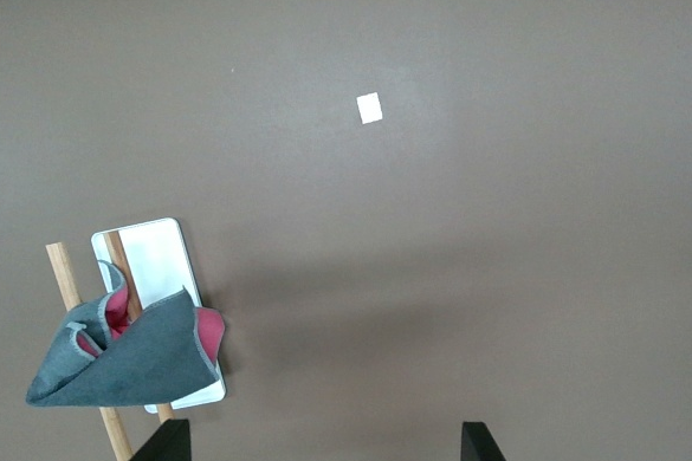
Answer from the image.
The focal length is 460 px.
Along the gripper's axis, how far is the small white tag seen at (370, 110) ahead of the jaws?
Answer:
38.8 centimeters
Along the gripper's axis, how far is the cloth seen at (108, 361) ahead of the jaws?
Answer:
23.9 centimeters
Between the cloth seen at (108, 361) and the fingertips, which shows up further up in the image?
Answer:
the cloth seen at (108, 361)
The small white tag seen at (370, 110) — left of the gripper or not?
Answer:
no
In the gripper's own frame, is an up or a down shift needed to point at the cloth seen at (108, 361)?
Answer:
down
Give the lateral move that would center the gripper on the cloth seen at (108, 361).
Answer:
left: 21.3 centimeters
